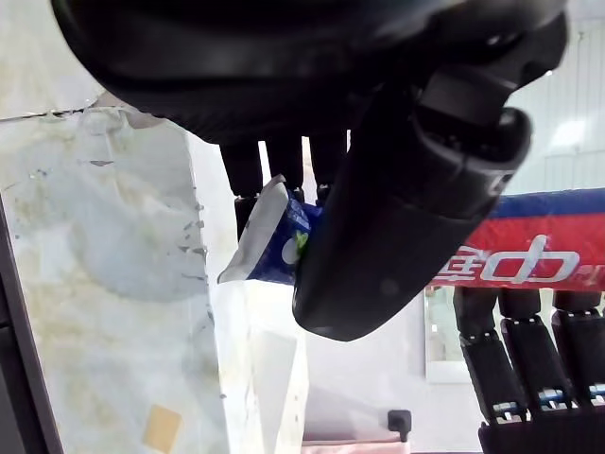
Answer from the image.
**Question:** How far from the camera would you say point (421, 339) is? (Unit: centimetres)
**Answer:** 66.2

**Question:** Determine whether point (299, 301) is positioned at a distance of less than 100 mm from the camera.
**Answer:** yes

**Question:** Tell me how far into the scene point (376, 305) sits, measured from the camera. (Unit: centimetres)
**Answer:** 6.7

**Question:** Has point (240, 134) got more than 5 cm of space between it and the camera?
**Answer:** yes

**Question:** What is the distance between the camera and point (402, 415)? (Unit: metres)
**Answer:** 0.687

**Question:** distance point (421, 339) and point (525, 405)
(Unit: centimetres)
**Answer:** 57.2

